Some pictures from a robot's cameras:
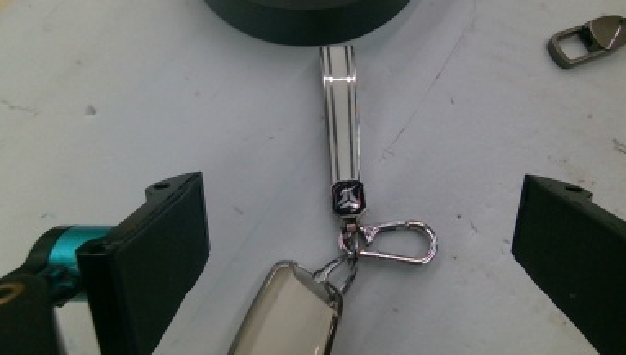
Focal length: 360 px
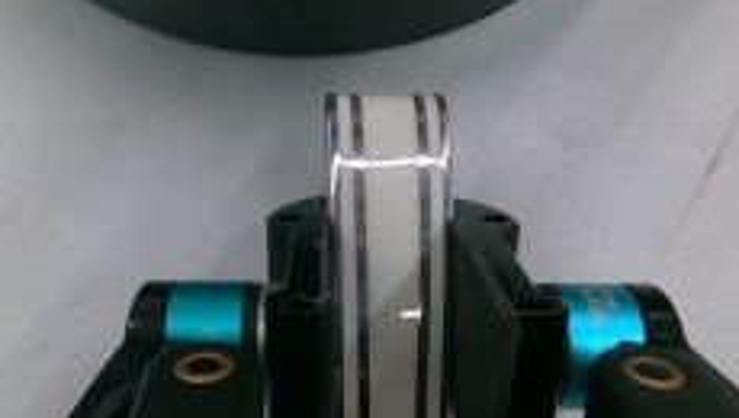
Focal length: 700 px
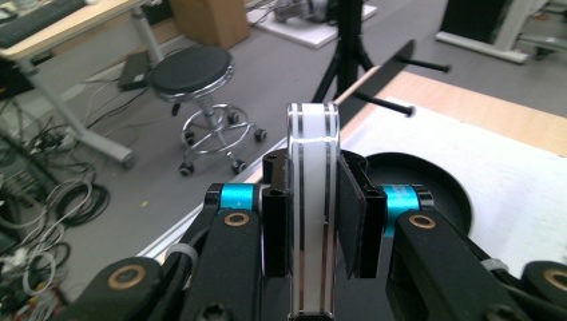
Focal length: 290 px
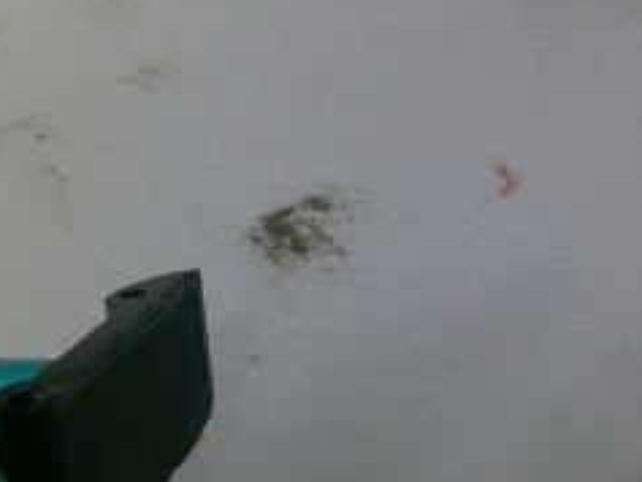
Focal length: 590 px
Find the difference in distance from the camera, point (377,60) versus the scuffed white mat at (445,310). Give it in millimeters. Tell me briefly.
52mm.
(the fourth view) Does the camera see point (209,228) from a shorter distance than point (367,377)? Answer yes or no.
No
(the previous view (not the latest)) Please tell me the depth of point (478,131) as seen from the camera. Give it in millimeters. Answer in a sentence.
That's 437mm.
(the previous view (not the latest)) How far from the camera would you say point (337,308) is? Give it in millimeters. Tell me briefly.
Estimated at 296mm.
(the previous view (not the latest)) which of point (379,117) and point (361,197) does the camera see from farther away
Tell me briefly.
Point (379,117), I'd say.
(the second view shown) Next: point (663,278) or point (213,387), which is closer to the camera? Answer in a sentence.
Pretty sure it's point (213,387).
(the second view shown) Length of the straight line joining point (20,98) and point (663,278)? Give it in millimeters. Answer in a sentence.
It comes to 117mm.
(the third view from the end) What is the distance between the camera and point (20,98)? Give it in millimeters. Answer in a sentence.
The depth is 122mm.
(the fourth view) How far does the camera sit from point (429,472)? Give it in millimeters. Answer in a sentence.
That's 110mm.
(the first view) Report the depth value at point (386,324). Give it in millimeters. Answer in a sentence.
I'd say 161mm.
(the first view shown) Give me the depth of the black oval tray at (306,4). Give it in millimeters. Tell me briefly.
Depth: 177mm.
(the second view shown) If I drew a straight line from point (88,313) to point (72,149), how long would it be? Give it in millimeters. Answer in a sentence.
I'd say 29mm.
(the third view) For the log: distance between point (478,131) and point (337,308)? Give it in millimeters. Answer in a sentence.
That's roughly 340mm.
